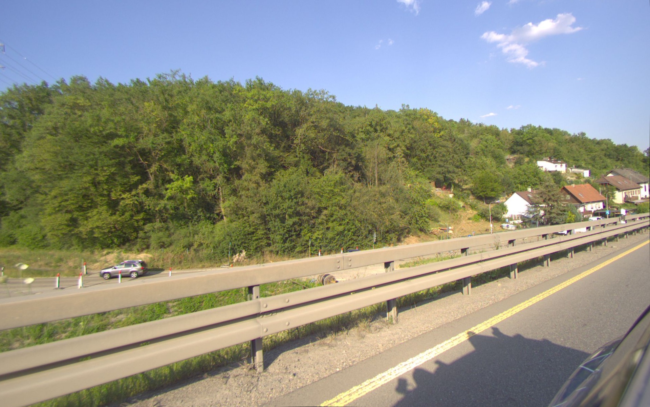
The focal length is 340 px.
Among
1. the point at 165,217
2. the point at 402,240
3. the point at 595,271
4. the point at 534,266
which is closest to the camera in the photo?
the point at 595,271

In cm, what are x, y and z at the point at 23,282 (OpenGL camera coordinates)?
(-3103, -833, -3504)

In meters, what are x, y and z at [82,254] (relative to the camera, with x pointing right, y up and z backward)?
(-31.38, -6.92, -44.21)

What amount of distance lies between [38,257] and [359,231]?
43282mm

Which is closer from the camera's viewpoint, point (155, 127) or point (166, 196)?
point (166, 196)

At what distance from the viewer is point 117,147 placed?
48.6 metres

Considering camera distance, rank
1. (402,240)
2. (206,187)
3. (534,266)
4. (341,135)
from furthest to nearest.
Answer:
(341,135), (402,240), (206,187), (534,266)

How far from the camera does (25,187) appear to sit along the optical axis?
42.3 metres

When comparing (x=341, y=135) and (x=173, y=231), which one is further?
(x=341, y=135)

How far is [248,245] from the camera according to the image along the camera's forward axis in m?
44.5

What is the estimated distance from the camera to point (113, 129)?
4227cm

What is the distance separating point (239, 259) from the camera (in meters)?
44.0

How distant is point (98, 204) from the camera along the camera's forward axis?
44.0m

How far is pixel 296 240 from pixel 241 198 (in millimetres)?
10020

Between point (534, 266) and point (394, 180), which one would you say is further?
point (394, 180)

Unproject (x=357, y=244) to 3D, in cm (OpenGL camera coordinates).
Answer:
(545, -643, -4985)

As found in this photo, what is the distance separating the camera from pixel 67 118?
44052mm

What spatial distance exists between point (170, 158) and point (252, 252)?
20.7m

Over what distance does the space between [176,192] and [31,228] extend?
71.1ft

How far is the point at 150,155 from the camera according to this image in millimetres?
52277

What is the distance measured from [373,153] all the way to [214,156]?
34.0 m

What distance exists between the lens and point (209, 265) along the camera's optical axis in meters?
42.3

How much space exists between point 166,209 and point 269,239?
48.4 feet
